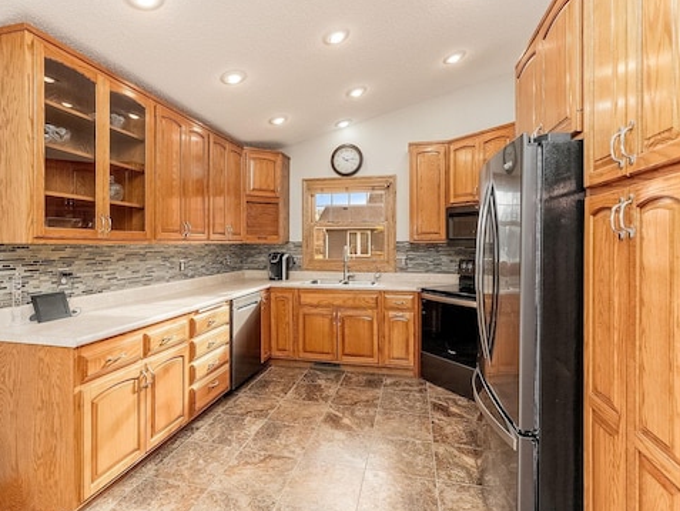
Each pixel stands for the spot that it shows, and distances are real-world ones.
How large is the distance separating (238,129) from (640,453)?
3604 millimetres

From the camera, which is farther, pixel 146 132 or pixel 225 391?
pixel 225 391

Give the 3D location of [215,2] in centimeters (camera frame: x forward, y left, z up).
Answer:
(178, 63, 128)

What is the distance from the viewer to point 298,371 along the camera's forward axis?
3.80m

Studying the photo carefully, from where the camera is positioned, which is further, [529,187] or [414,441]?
[414,441]

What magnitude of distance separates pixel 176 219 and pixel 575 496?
2696 millimetres

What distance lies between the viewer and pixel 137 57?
2.08 metres

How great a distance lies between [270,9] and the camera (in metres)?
1.92

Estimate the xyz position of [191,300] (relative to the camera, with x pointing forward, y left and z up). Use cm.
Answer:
(275, 113, -34)

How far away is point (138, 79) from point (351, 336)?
2.80m

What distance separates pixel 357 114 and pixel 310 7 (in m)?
1.98

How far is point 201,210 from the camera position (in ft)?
10.1

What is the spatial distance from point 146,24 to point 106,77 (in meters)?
0.44

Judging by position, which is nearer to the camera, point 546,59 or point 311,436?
point 546,59

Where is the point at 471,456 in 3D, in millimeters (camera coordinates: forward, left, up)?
(2373, -791, -1222)

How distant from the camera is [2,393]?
1.70m

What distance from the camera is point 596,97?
128 cm

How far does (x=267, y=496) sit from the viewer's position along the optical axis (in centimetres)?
193

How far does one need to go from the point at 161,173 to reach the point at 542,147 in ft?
7.61

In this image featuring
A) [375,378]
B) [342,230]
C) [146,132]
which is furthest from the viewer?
[342,230]

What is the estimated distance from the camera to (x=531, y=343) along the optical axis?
4.63ft

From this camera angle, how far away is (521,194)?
4.65ft

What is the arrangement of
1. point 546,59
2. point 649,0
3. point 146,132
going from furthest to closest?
point 146,132 > point 546,59 > point 649,0
